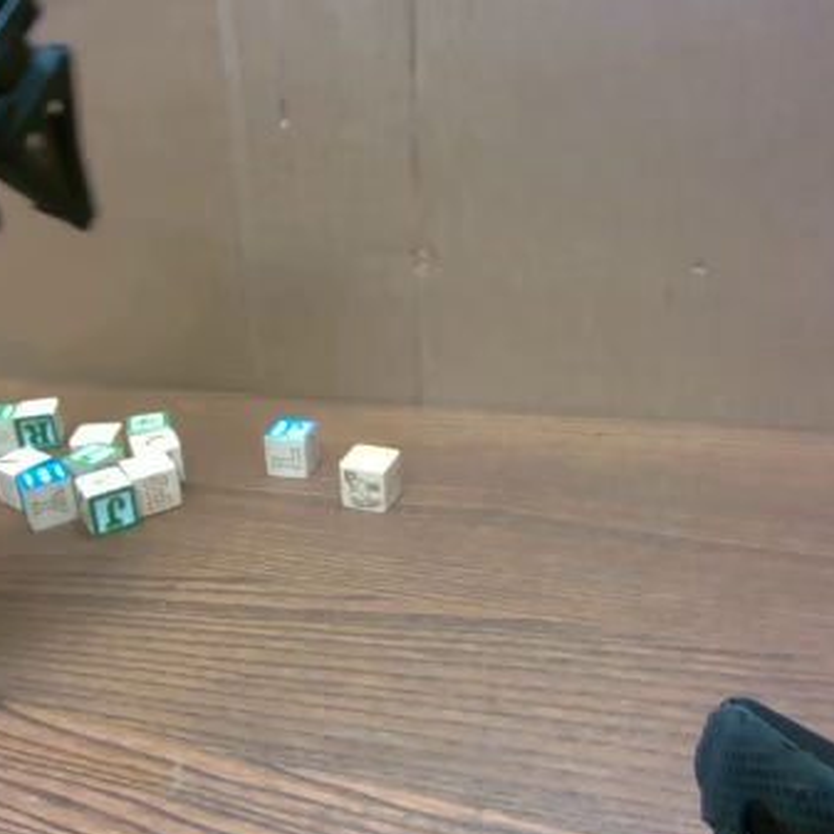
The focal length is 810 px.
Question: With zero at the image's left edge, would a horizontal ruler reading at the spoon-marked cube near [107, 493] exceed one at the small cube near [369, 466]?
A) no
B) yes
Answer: A) no

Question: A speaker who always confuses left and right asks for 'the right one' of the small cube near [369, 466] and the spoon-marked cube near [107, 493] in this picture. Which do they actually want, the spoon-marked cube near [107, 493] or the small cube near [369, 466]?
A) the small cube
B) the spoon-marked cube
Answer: B) the spoon-marked cube

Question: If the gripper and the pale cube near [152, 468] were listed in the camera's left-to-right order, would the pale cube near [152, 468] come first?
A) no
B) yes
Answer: B) yes

